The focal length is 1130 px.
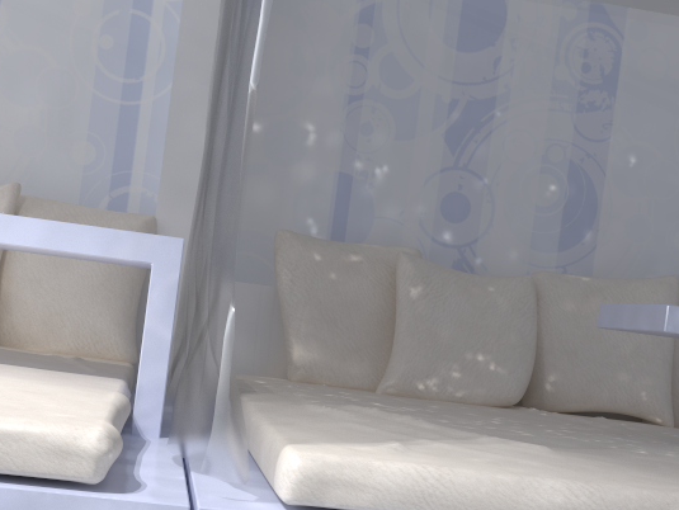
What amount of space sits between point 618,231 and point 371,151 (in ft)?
3.16

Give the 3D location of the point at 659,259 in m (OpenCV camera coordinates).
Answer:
(1.18, 0.02, 4.20)

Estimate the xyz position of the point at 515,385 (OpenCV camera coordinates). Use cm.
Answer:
(56, 41, 357)

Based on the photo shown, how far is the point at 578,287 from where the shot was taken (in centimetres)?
388

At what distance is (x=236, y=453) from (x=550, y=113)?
2.68 meters

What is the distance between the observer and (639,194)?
4.19 meters

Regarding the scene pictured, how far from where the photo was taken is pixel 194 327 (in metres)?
2.22

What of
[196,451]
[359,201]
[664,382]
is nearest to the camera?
[196,451]

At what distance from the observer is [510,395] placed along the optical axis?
3557 millimetres

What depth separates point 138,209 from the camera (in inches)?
153

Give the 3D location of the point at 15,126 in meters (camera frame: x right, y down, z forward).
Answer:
(-1.10, -0.44, 3.84)

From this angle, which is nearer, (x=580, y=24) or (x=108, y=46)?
(x=108, y=46)

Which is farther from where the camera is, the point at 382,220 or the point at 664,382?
the point at 382,220

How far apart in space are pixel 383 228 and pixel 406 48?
0.64m

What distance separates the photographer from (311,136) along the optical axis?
158 inches

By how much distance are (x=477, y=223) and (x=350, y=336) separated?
0.73 meters

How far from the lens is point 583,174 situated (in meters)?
4.16

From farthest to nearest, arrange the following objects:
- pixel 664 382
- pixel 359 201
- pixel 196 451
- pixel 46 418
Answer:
1. pixel 359 201
2. pixel 664 382
3. pixel 196 451
4. pixel 46 418

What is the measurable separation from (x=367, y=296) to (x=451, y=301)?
28 cm

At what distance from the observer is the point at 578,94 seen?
4169mm

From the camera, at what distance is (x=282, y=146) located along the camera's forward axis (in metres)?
3.99

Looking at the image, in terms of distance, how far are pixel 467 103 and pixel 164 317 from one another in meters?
1.94
